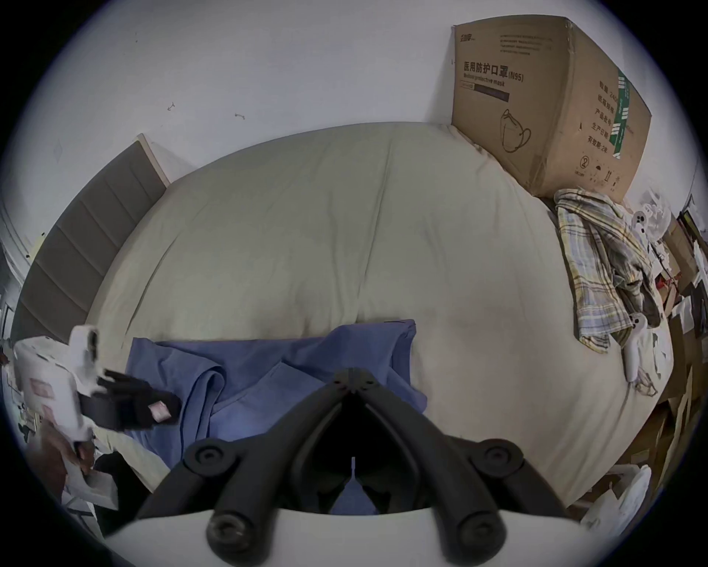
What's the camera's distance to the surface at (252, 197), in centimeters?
Maybe 43.4cm.
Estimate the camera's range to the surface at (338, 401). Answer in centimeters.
Looks like 7.3cm.
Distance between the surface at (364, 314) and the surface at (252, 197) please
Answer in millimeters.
About 400mm.
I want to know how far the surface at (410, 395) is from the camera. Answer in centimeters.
17.3cm or so.
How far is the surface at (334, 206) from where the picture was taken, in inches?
Approximately 14.4in.
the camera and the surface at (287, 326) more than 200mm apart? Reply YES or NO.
YES
